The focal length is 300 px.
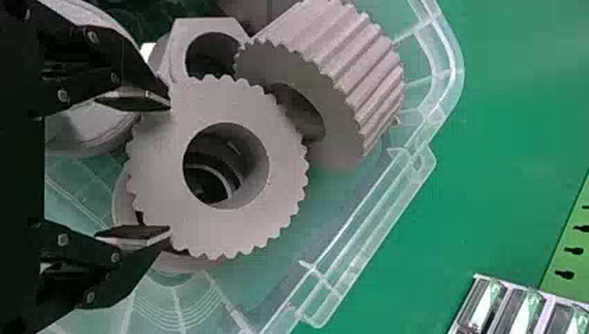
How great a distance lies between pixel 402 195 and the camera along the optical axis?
0.189 metres

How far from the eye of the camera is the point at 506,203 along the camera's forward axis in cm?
46.4

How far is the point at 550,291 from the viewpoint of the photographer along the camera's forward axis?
0.480 meters

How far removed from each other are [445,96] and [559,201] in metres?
0.502

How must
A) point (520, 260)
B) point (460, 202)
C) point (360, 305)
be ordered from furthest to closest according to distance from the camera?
point (520, 260)
point (460, 202)
point (360, 305)

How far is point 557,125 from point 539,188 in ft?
0.429

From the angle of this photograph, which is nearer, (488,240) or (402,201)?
(402,201)

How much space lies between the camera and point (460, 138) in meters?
0.425

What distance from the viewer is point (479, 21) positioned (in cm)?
45.6

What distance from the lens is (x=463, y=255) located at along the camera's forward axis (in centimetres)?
41.7

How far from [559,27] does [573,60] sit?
0.236 feet

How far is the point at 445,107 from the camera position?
205mm

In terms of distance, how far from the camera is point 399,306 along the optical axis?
0.364 m

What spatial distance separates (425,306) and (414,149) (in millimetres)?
281

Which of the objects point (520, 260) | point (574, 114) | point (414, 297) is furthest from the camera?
point (574, 114)

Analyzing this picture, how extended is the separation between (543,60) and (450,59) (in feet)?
1.517

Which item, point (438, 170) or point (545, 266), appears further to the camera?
point (545, 266)

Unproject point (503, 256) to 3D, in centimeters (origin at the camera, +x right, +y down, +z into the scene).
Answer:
(31.9, 13.4, 45.5)

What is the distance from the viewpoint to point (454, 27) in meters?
0.430

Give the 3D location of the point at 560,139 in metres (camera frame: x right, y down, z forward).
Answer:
(0.483, -0.054, 0.541)

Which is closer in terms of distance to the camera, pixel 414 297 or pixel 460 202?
pixel 414 297

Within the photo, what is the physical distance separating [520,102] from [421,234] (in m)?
0.306

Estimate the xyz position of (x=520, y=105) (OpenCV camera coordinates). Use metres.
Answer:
(0.372, -0.107, 0.491)
